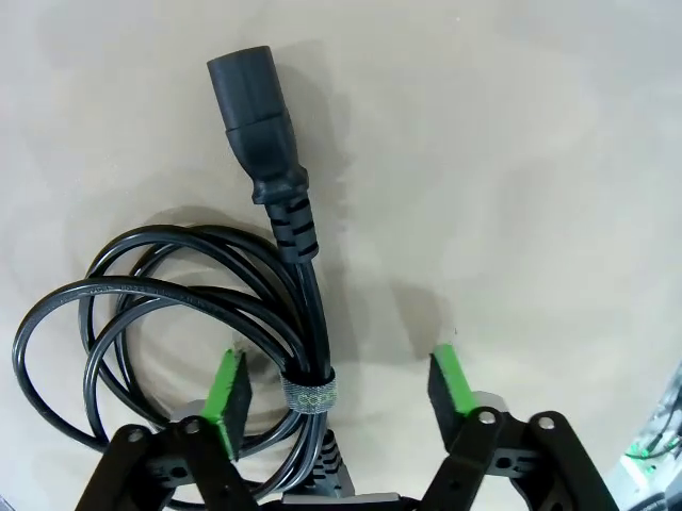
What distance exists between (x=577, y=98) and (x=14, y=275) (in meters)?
0.241

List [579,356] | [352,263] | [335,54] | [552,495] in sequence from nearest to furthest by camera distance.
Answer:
[552,495], [335,54], [352,263], [579,356]

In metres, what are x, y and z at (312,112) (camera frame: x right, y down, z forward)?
(-0.008, -0.046, 0.112)

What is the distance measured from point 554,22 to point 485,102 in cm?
4.2

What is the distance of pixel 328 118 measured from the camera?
0.372 feet

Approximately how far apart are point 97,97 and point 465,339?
0.547 feet

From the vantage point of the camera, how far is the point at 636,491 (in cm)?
37.5

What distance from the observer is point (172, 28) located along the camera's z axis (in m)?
0.097

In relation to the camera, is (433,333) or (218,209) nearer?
(218,209)

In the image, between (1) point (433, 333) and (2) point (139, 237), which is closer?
(2) point (139, 237)

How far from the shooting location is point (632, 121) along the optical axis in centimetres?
11.4

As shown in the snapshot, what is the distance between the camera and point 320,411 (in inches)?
5.48

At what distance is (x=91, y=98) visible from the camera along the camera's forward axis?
0.104 m

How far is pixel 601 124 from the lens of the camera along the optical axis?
0.115 metres

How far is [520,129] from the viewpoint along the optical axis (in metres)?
0.116

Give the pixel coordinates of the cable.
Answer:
[250,118]

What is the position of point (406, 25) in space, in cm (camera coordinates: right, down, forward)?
(2.0, -7.2, 10.1)
